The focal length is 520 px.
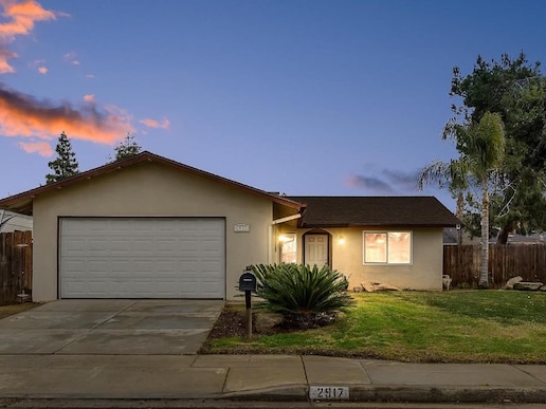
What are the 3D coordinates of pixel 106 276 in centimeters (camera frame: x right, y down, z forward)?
(-466, 201, 1430)

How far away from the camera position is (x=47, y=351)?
8.24 meters

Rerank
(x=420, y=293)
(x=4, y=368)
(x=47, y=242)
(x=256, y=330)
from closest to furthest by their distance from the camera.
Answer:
1. (x=4, y=368)
2. (x=256, y=330)
3. (x=47, y=242)
4. (x=420, y=293)

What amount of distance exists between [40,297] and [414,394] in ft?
37.6

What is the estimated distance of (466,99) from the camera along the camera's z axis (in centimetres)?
3498

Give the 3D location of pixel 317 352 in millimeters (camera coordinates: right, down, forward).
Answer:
(692, 2290, 8008)

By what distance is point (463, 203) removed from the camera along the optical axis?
115 ft

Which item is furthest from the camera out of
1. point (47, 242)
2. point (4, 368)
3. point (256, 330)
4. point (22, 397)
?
point (47, 242)

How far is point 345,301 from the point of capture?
35.3ft

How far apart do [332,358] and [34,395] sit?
4080 mm

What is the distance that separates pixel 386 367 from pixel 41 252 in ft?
35.1

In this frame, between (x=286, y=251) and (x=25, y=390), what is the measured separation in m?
14.3

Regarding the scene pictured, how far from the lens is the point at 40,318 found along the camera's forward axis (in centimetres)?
1130

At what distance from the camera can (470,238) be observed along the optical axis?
3964 centimetres

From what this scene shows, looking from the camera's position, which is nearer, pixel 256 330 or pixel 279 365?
pixel 279 365

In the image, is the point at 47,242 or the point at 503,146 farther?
the point at 503,146

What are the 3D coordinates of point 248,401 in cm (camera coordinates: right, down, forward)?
(-29, 231, 606)

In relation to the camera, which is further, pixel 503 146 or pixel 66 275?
pixel 503 146

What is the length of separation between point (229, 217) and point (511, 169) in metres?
21.6

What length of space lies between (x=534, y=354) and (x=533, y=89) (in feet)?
52.3

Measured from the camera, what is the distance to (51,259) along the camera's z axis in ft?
46.6

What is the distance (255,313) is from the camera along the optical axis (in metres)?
11.0

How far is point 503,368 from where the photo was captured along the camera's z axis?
7.26 meters
